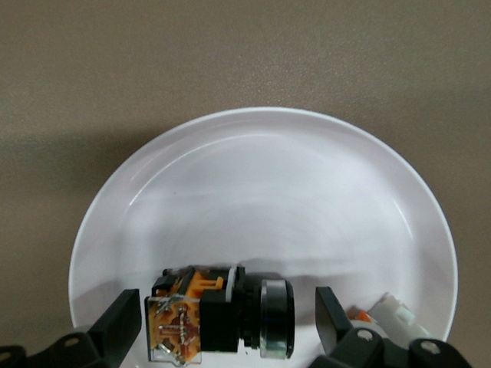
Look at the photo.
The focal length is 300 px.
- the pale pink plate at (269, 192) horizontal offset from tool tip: 2 cm to the right
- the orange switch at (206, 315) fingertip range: 3 cm
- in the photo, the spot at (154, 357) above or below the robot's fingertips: Below
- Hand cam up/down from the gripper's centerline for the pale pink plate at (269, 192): Up
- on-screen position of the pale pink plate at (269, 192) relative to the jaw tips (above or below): Above
